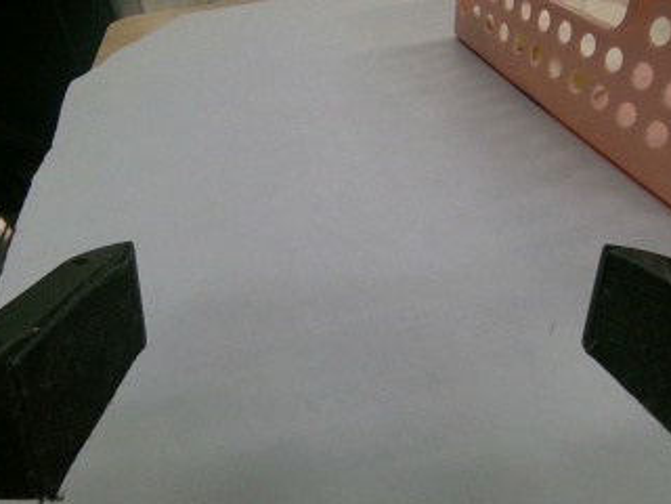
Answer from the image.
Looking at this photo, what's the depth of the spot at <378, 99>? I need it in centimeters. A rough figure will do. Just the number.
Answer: 26
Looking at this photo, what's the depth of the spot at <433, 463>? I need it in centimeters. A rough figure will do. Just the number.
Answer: 12
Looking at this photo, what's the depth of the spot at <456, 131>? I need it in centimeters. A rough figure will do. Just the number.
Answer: 23
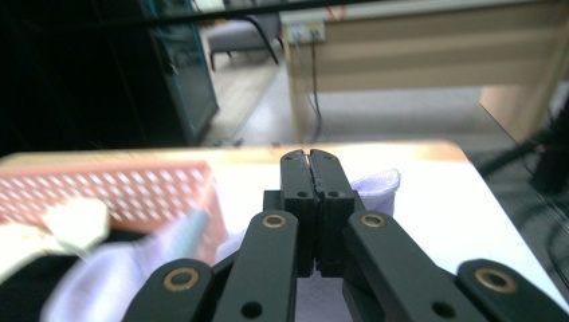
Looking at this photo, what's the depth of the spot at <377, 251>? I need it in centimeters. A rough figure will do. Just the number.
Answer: 6
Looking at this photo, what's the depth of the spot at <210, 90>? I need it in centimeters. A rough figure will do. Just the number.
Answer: 207
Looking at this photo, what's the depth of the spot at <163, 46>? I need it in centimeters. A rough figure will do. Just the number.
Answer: 142
